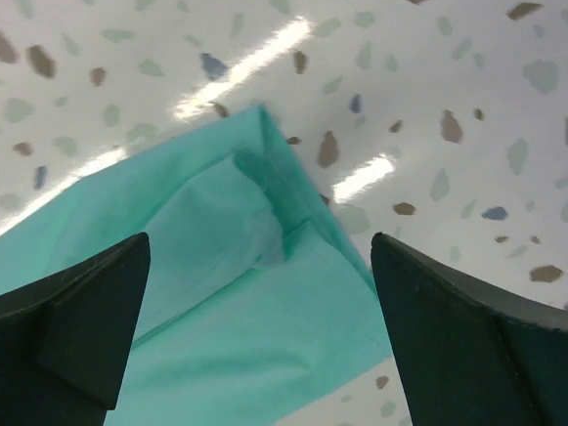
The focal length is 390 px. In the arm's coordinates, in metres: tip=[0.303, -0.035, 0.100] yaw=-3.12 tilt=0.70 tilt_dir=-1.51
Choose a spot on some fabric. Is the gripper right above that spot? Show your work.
Fabric: at (260, 318)
Spot straight below the gripper: (265, 207)
Offset right in the image ≈ -0.004 m
Offset up in the image ≈ -0.082 m
Image right, in the arm's axes = (cos(yaw), sin(yaw)) = (cos(-3.12), sin(-3.12)) = (-1.000, -0.022)
Image up, in the arm's axes = (-sin(yaw), cos(yaw)) = (0.022, -1.000)
Move = offset right × image right + offset up × image up = -0.004 × (-1.000, -0.022) + (-0.082) × (0.022, -1.000) = (0.002, 0.082) m
Goal = tip + move = (0.303, -0.035) + (0.002, 0.082) = (0.305, 0.047) m
Length of the move = √(0.002² + 0.082²) = 0.082 m
Lined up (within 0.02 m)? 0.082 ≥ 0.02, so no
